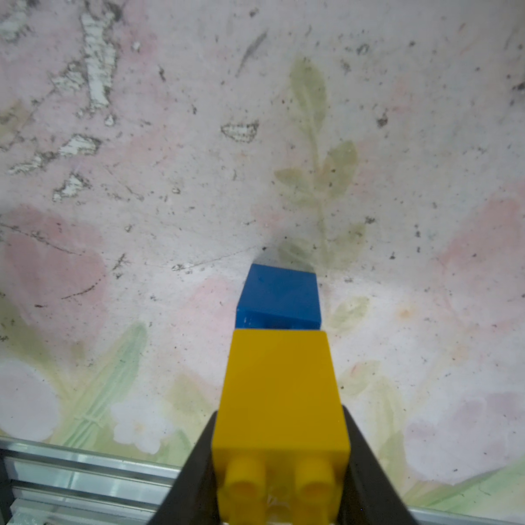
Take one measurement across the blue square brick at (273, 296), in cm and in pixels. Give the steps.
Actual size ≈ 3.2 cm
Opposite edges: (240, 296), (318, 297)
Size in the image = √((318 − 240)² + (297 − 296)²) = 78 px
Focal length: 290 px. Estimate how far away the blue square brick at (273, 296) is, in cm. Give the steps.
Depth = focal length × actual size ÷ size in the image = 290 × 3.2 ÷ 78 = 11.9 cm
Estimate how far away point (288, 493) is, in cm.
7.0
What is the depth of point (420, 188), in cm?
12.5
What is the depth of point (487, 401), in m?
0.16
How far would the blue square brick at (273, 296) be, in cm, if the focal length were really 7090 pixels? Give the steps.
Depth = focal length × actual size ÷ size in the image = 7090 × 3.2 ÷ 78 = 290.9 cm
